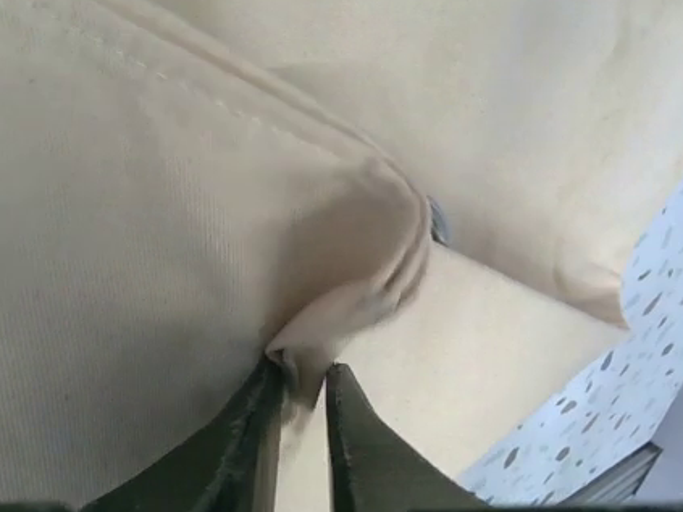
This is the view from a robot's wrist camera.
> depth of the spot at (265, 37) relative to the spot at (188, 50), how much more
Report lengths in centimeters. Use a full sentence.
The distance from the camera to the spot at (265, 37) exceeds that to the spot at (188, 50) by 3 cm.
> Tell me how far into the scene the spot at (381, 0) sits, measured from the camera. Report lengths in centimeters. Use a full sentence.
The z-distance from the camera to the spot at (381, 0) is 18 cm.
> Would you say the spot at (628, 55) lies more than 20 cm from where the camera is?
yes
> depth of the spot at (439, 370)
Report lengths in centimeters. Use a full sentence.
The spot at (439, 370) lies at roughly 21 cm from the camera.
> Distance between the spot at (678, 4) and the spot at (381, 0) please
Report lengths in centimeters. Use a full sentence.
Measured in 3D, the distance from the spot at (678, 4) to the spot at (381, 0) is 17 cm.
> Let me know the depth of the spot at (585, 96). Report lengths in centimeters. Use a full sentence.
From the viewpoint of this photo, the spot at (585, 96) is 26 cm away.
> Guess how far the spot at (678, 4) is from the lens. Report lengths in centimeters. Use a full sentence.
Looking through the camera, the spot at (678, 4) is about 27 cm away.
